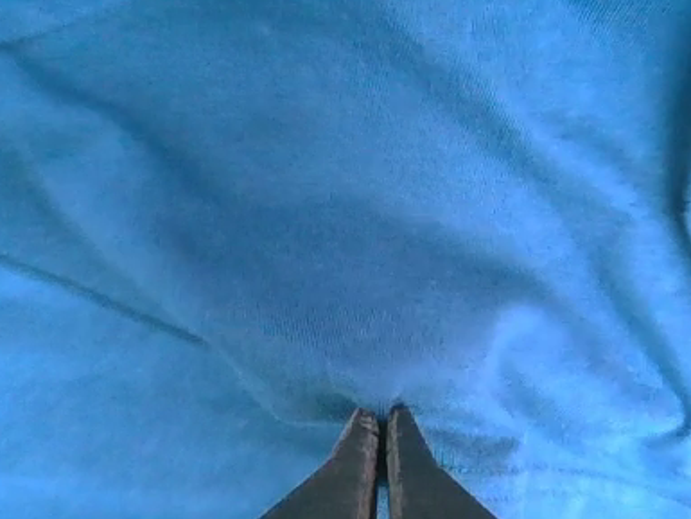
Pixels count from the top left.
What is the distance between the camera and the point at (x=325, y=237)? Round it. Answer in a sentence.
The depth is 6 inches.
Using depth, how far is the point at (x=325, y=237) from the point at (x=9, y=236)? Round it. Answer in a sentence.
That's roughly 3 inches.
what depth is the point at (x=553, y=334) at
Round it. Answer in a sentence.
The point at (x=553, y=334) sits about 7 inches away.
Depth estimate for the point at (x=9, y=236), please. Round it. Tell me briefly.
6 inches, roughly.
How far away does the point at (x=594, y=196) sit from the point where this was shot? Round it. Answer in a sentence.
The camera is 7 inches from the point at (x=594, y=196).
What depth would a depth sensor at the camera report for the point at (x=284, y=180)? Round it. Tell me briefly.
6 inches or so.
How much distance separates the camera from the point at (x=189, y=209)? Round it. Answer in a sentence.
The depth is 6 inches.
